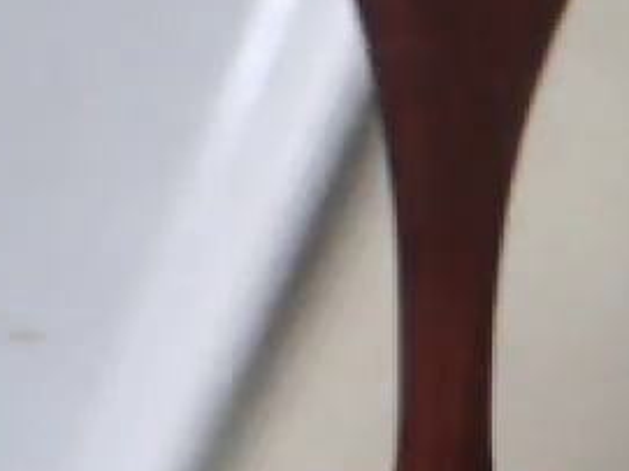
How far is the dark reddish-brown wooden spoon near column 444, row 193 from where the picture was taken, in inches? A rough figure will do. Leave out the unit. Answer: 3
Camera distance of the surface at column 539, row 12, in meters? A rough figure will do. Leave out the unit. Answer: 0.08
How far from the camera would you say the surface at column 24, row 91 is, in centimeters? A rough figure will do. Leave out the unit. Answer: 19
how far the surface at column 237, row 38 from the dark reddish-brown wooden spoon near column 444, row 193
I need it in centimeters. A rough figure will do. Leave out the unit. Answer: 11
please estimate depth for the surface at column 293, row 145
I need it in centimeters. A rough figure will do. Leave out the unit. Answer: 19
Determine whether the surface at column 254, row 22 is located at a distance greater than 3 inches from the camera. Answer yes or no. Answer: Yes
